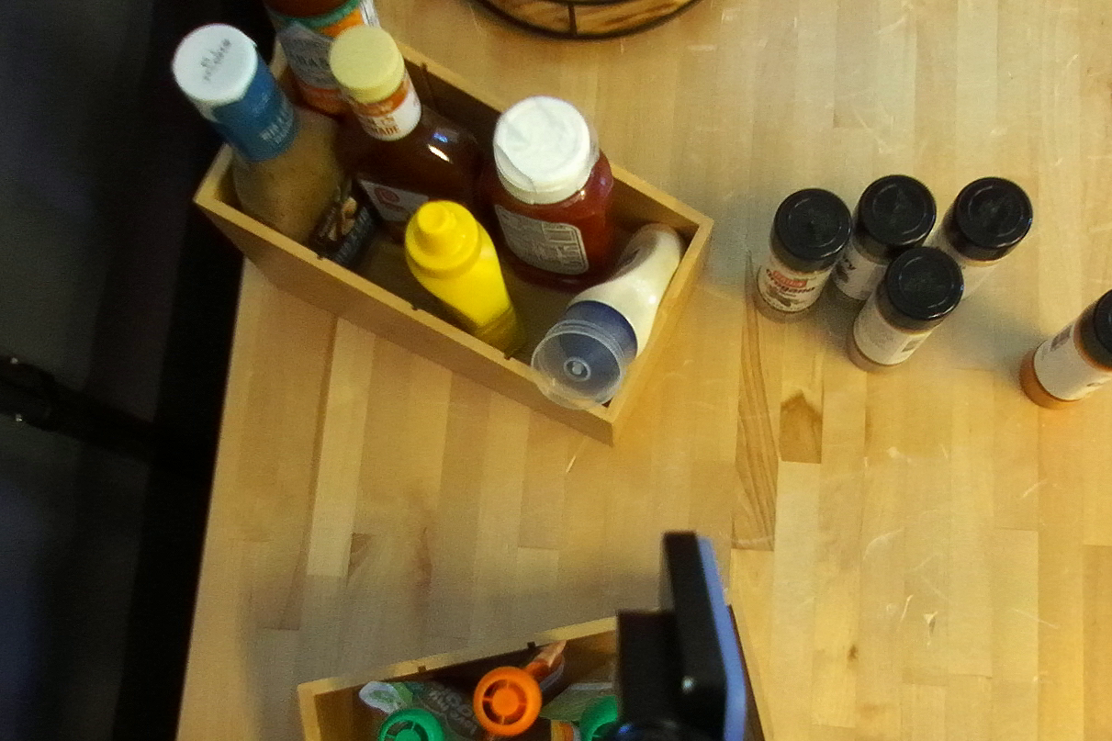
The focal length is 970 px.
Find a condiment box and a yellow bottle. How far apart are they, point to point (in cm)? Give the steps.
Condiment box: pixel (375, 297), depth ≈ 57.2 cm
Yellow bottle: pixel (454, 262), depth ≈ 52.3 cm
Difference in the image plane ≈ 5.4 cm
Depth difference = 57.2 - 52.3 = 4.9 cm
Straight-line distance = √(difference in the image plane² + depth difference²) = √(5.4² + 4.9²) = 7.3 cm
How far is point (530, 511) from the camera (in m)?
0.645
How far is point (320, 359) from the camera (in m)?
0.670
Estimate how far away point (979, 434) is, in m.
0.637
